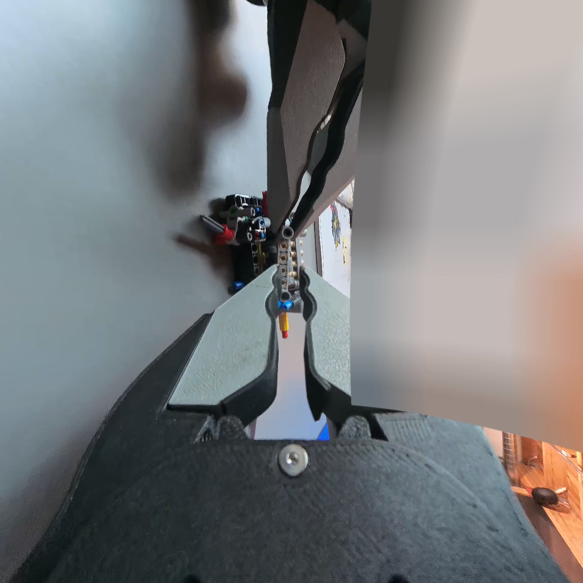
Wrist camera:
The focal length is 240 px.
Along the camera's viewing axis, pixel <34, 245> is 82 mm out.
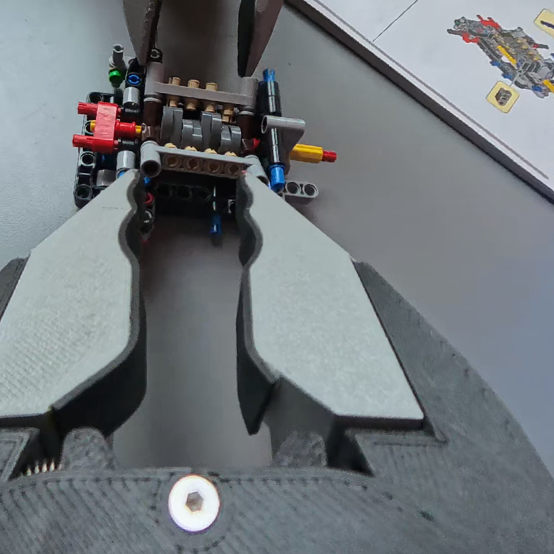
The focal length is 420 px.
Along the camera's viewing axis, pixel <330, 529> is 55 mm out.
